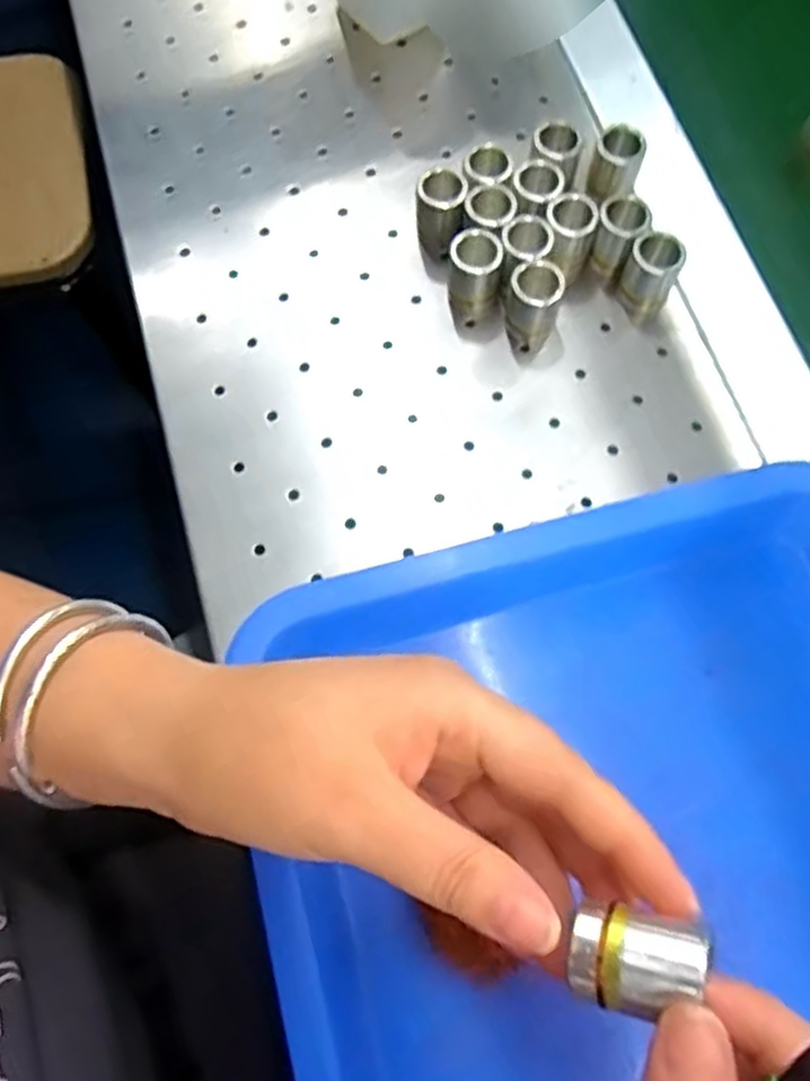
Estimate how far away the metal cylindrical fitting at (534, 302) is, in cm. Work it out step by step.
Edges: (548, 260), (519, 352)
True span ≈ 4.3 cm
Span in the image = √((548 − 519)² + (352 − 260)²) = 96 px
Focal length ≈ 790 px
Depth = focal length × true span / span in the image = 790 × 4.3 / 96 = 35.4 cm
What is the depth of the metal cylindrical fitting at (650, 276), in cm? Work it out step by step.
Edges: (672, 234), (630, 317)
True span ≈ 4.1 cm
Span in the image = √((672 − 630)² + (317 − 234)²) = 93 px
Depth = focal length × true span / span in the image = 790 × 4.1 / 93 = 34.8 cm
